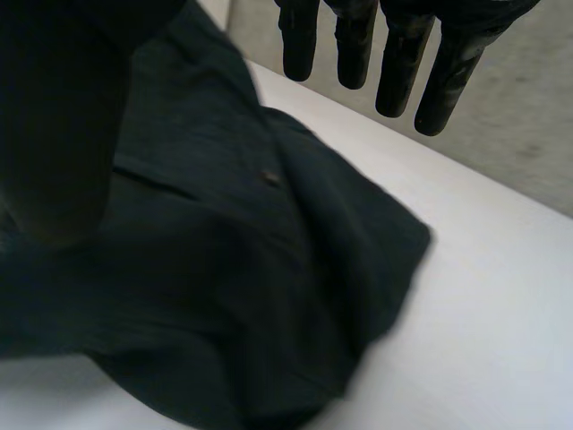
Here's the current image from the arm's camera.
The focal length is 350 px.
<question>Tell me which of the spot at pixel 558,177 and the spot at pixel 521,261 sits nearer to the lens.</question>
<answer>the spot at pixel 521,261</answer>
